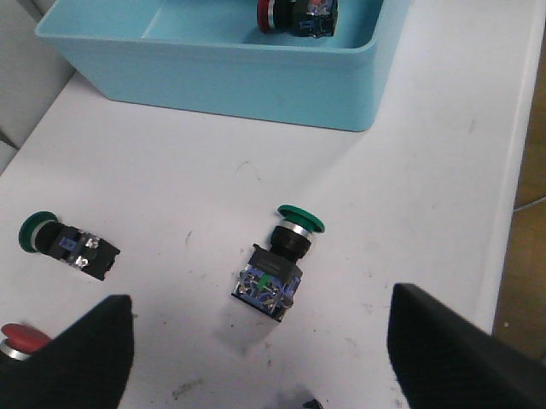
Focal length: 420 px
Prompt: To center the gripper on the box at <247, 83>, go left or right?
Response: left

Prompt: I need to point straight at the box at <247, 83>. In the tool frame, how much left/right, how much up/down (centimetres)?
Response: left by 1.6 cm, up by 3.2 cm

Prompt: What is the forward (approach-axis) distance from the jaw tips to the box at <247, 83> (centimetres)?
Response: 24.0 cm

